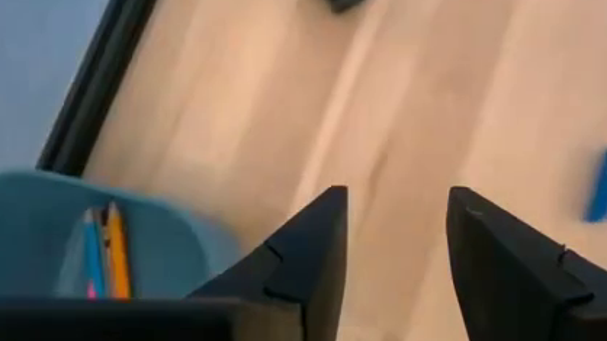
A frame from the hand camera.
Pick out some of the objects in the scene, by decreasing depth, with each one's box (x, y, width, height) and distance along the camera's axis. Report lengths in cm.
1. blue pencil: [84, 209, 23, 88], 30.5 cm
2. orange pencil: [107, 203, 24, 96], 30.0 cm

